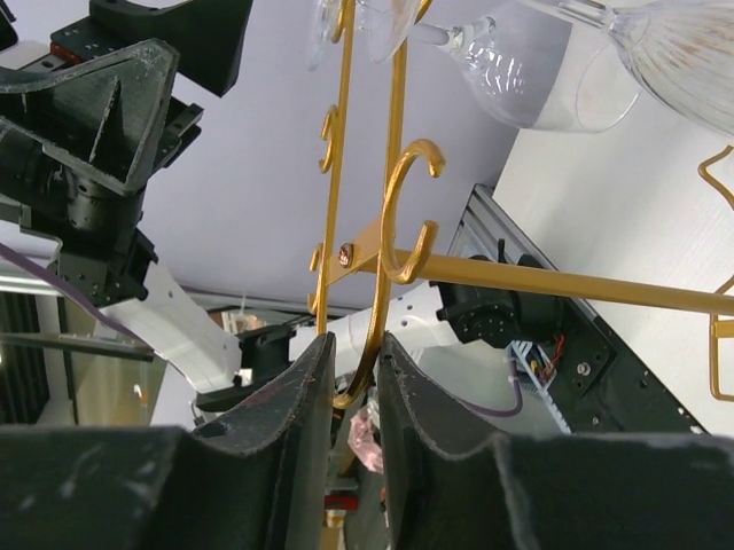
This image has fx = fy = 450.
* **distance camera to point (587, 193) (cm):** 51.4
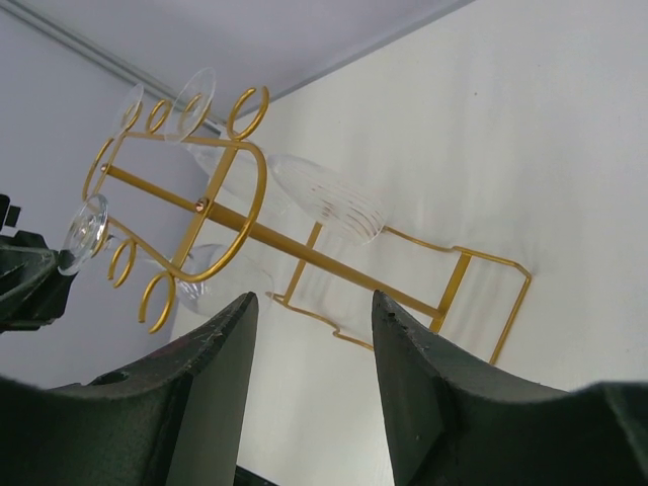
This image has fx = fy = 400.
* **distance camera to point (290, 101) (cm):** 83.2
